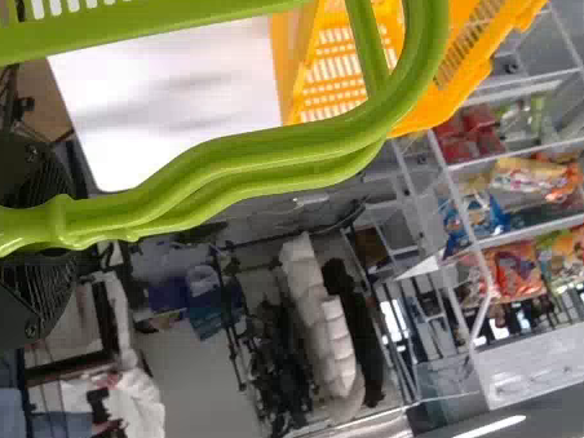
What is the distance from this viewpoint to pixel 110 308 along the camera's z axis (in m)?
2.129

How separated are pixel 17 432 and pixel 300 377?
8.526 ft

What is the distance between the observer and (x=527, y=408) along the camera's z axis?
315.68 inches

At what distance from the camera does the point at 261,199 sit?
336.3 centimetres

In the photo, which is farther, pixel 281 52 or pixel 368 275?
pixel 368 275

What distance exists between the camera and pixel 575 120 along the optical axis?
11.761ft

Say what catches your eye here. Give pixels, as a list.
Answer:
- handle (226, 169)

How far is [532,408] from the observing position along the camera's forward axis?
7923mm

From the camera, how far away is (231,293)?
13.611 feet

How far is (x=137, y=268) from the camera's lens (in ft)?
12.692

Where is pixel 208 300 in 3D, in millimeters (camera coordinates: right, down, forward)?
(-735, 718, 4402)

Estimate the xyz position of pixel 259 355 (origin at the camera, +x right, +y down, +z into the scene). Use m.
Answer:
(-0.226, 0.932, 3.410)

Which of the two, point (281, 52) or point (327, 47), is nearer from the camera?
point (281, 52)

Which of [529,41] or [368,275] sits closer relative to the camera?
[529,41]

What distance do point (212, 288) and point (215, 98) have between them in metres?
3.657

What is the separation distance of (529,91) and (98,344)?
2115 mm

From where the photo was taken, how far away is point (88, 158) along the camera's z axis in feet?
3.120

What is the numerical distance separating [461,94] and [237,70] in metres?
0.360
